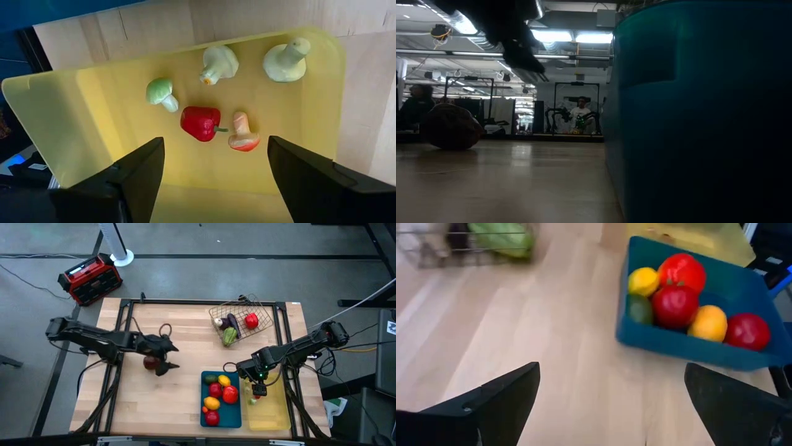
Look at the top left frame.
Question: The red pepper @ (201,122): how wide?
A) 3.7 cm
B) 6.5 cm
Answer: A

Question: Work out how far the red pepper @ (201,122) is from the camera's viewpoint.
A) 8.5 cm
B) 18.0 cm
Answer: B

